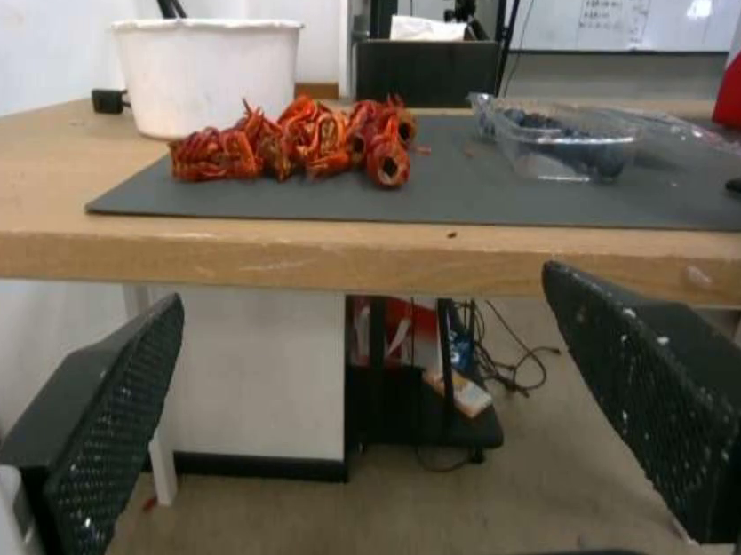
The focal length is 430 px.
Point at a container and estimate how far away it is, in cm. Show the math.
Location: (189, 69)
Endpoints: (125, 80), (294, 75)
Apparent span = sqrt((294 - 125)^2 + (80 - 75)^2) = 169 px
True span ≈ 19.0 cm
Distance = focal length * true span / apparent span = 430 * 19.0 / 169 = 48.3 cm
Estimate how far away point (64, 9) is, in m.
0.861
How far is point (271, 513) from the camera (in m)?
1.079
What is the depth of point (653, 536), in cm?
102.9
